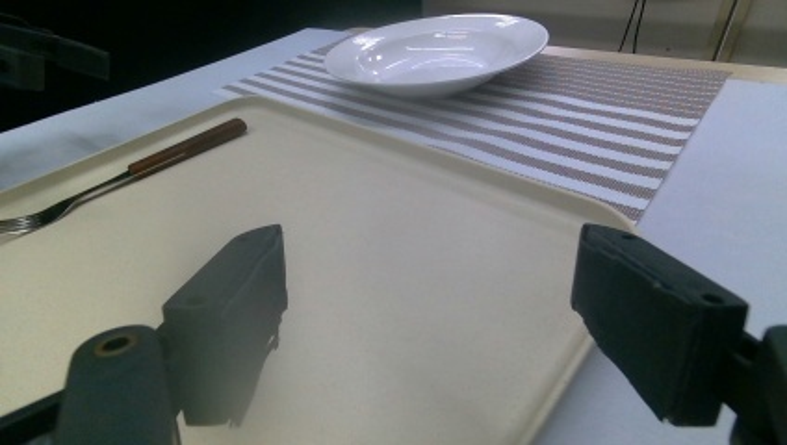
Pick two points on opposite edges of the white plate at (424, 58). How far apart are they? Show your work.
True size ≈ 19.2 cm
Opposite edges: (330, 71), (547, 42)
Apparent size = sqrt((547 - 330)^2 + (71 - 42)^2) = 219 px
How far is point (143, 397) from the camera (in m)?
0.050
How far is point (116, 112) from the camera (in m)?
0.456
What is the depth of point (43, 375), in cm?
17.7
